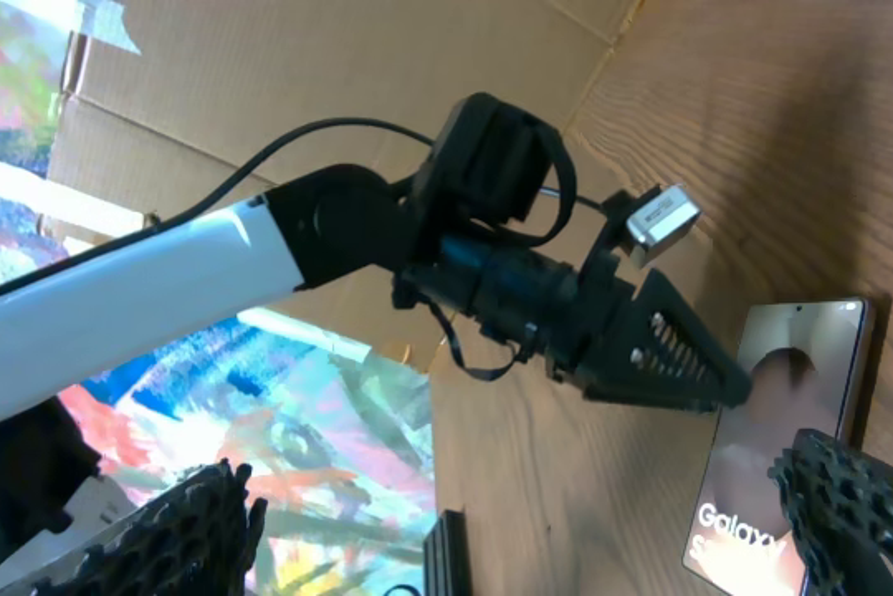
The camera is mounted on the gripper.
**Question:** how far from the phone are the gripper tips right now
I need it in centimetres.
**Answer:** 25.3 cm.

